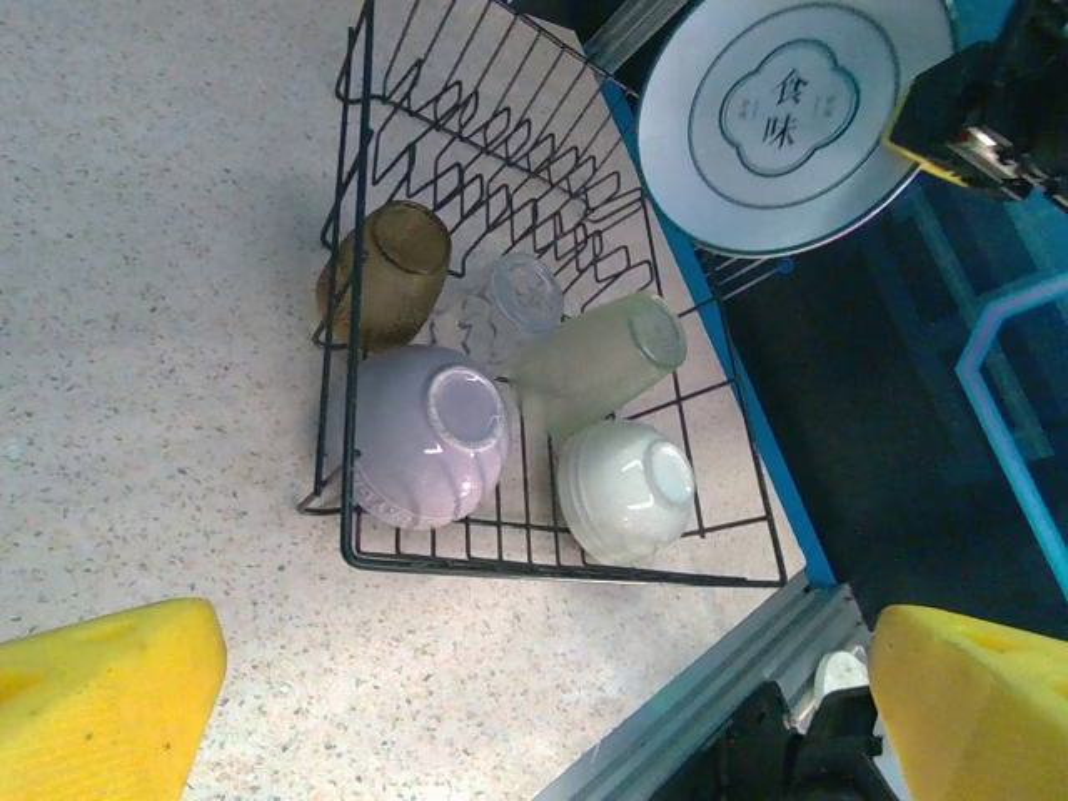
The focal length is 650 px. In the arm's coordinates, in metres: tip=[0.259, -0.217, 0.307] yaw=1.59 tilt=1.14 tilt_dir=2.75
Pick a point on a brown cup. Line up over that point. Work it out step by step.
Brown cup: pixel (387, 267)
Going straight down, the gripper lands at: (120, 717)
Gap right in the image ~ 0.051 m
Gap up in the image ~ 0.229 m
Image right, in the arm's axes = (cos(yaw), sin(yaw)) = (cos(1.59), sin(1.59)) = (-0.019, 1.000)
Image up, in the arm's axes = (-sin(yaw), cos(yaw)) = (-1.000, -0.019)
Move = gap right * image right + gap up * image up = 0.051 * (-0.019, 1.000) + 0.229 * (-1.000, -0.019) = (-0.230, 0.047) m
Goal = tip + move = (0.259, -0.217) + (-0.230, 0.047) = (0.029, -0.170) m
Length of the move = sqrt((-0.230)**2 + 0.047**2) = 0.235 m
Lined up to begin with (within 0.02 m)? 0.235 >= 0.02, so no
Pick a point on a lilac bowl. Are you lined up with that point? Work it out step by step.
Lilac bowl: pixel (429, 438)
Going straight down, the gripper lands at: (120, 717)
Gap right in the image ~ 0.095 m
Gap up in the image ~ 0.139 m
Image right, in the arm's axes = (cos(yaw), sin(yaw)) = (cos(1.59), sin(1.59)) = (-0.019, 1.000)
Image up, in the arm's axes = (-sin(yaw), cos(yaw)) = (-1.000, -0.019)
Move = gap right * image right + gap up * image up = 0.095 * (-0.019, 1.000) + 0.139 * (-1.000, -0.019) = (-0.141, 0.092) m
Goal = tip + move = (0.259, -0.217) + (-0.141, 0.092) = (0.118, -0.125) m
Length of the move = sqrt((-0.141)**2 + 0.092**2) = 0.168 m
Lined up (within 0.02 m)? 0.168 >= 0.02, so no
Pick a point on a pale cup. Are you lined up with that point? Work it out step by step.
Pale cup: pixel (601, 359)
Going straight down, the gripper lands at: (120, 717)
Gap right in the image ~ 0.203 m
Gap up in the image ~ 0.222 m
Image right, in the arm's axes = (cos(yaw), sin(yaw)) = (cos(1.59), sin(1.59)) = (-0.019, 1.000)
Image up, in the arm's axes = (-sin(yaw), cos(yaw)) = (-1.000, -0.019)
Move = gap right * image right + gap up * image up = 0.203 * (-0.019, 1.000) + 0.222 * (-1.000, -0.019) = (-0.226, 0.199) m
Goal = tip + move = (0.259, -0.217) + (-0.226, 0.199) = (0.033, -0.018) m
Length of the move = sqrt((-0.226)**2 + 0.199**2) = 0.301 m
Lined up (within 0.02 m)? 0.301 >= 0.02, so no
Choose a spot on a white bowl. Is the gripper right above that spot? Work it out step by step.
White bowl: pixel (626, 489)
Going straight down, the gripper lands at: (120, 717)
Gap right in the image ~ 0.256 m
Gap up in the image ~ 0.153 m
Image right, in the arm's axes = (cos(yaw), sin(yaw)) = (cos(1.59), sin(1.59)) = (-0.019, 1.000)
Image up, in the arm's axes = (-sin(yaw), cos(yaw)) = (-1.000, -0.019)
Move = gap right * image right + gap up * image up = 0.256 * (-0.019, 1.000) + 0.153 * (-1.000, -0.019) = (-0.158, 0.253) m
Goal = tip + move = (0.259, -0.217) + (-0.158, 0.253) = (0.101, 0.036) m
Length of the move = sqrt((-0.158)**2 + 0.253**2) = 0.298 m
Lined up (within 0.02 m)? 0.298 >= 0.02, so no
